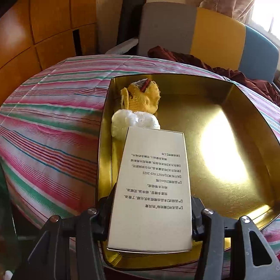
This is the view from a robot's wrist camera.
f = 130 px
Input: Range to the point at (256, 167)? No need to be exact. Tell me briefly.
Output: About 162 mm.
Input: Estimate how far the white box at (153, 185) lies from the open gold tin at (260, 120) in the physical scene. No need to be exact. Tell me briefly.
Output: About 245 mm, straight-line.
Input: Can you tell how far the white box at (153, 185) is from the camera? No need to be exact. Tell me briefly.
Output: 84 mm or so.
